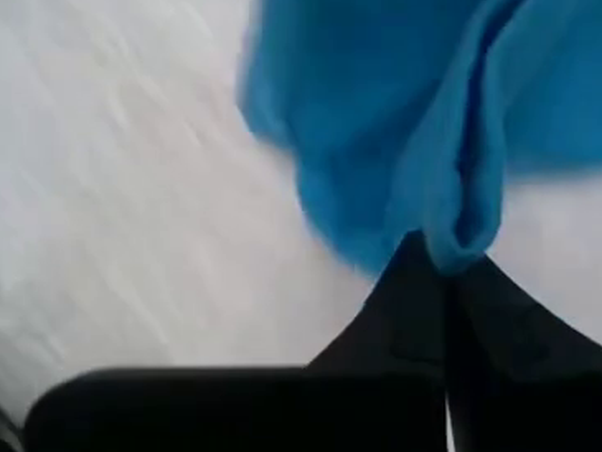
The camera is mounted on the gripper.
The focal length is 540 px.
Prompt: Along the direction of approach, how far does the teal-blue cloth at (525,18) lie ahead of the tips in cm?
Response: 5.9 centimeters.

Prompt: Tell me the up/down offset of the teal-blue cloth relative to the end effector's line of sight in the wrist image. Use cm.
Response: 4.2 centimeters up.

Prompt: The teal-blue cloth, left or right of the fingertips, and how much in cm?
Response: 3.0 centimeters right.

